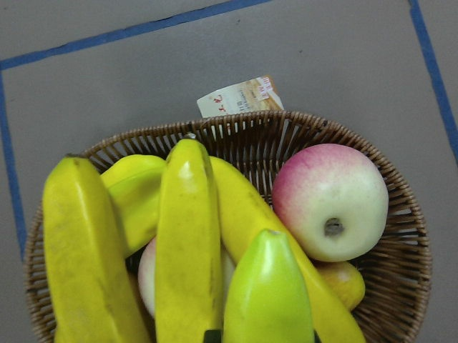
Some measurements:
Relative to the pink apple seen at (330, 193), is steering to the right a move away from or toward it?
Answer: toward
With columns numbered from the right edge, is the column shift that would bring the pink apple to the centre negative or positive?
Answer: positive
